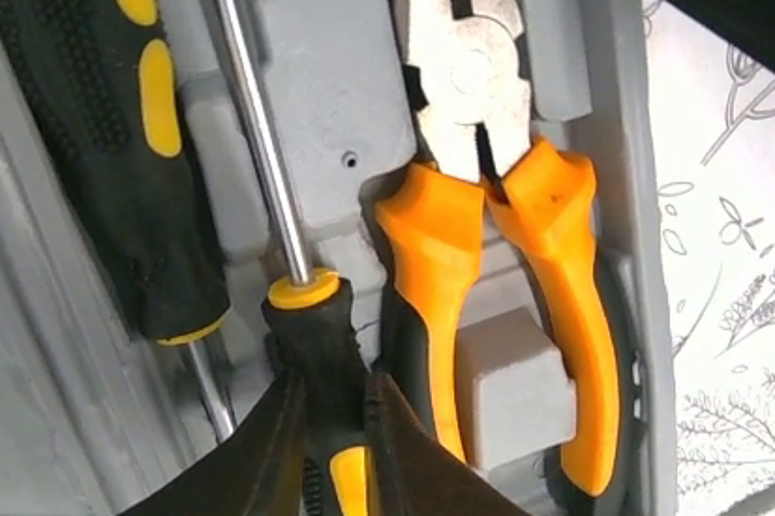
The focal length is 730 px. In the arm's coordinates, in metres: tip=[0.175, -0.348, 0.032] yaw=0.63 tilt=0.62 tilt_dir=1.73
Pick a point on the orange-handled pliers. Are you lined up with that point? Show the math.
Orange-handled pliers: at (460, 25)
Spot straight below the gripper: (330, 387)
Gap right in the picture ~ 0.024 m
Gap up in the picture ~ 0.070 m
Picture right, in the arm's axes = (cos(yaw), sin(yaw)) = (cos(0.63), sin(0.63)) = (0.808, 0.589)
Picture up, in the arm's axes = (-sin(yaw), cos(yaw)) = (-0.589, 0.808)
Move = gap right * picture right + gap up * picture up = 0.024 * (0.808, 0.589) + 0.070 * (-0.589, 0.808) = (-0.022, 0.071) m
Target = tip + move = (0.175, -0.348) + (-0.022, 0.071) = (0.153, -0.277) m
Length of the move = sqrt((-0.022)**2 + 0.071**2) = 0.074 m
Lined up (within 0.02 m)? 0.074 >= 0.02, so no
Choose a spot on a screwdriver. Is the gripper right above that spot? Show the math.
Screwdriver: at (72, 0)
Spot straight below the gripper: (330, 387)
Gap right in the picture ~ -0.042 m
Gap up in the picture ~ 0.073 m
Picture right, in the arm's axes = (cos(yaw), sin(yaw)) = (cos(0.63), sin(0.63)) = (0.808, 0.589)
Picture up, in the arm's axes = (-sin(yaw), cos(yaw)) = (-0.589, 0.808)
Move = gap right * picture right + gap up * picture up = -0.042 * (0.808, 0.589) + 0.073 * (-0.589, 0.808) = (-0.077, 0.034) m
Target = tip + move = (0.175, -0.348) + (-0.077, 0.034) = (0.098, -0.314) m
Length of the move = sqrt((-0.077)**2 + 0.034**2) = 0.084 m
Lined up (within 0.02 m)? 0.084 >= 0.02, so no
